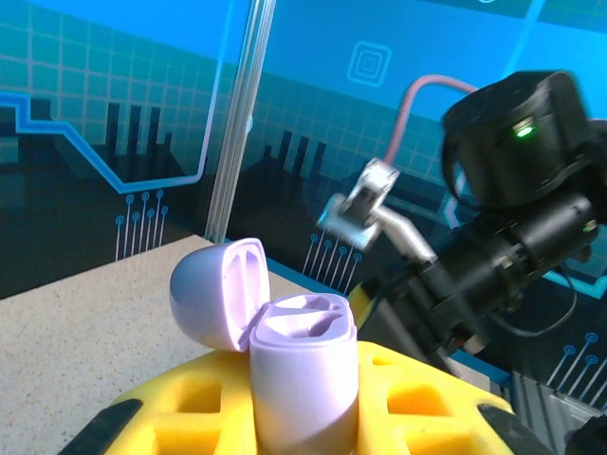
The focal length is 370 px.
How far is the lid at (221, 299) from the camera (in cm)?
7.4
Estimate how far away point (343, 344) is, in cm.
6.4
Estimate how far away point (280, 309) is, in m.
0.082
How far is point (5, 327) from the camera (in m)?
0.491
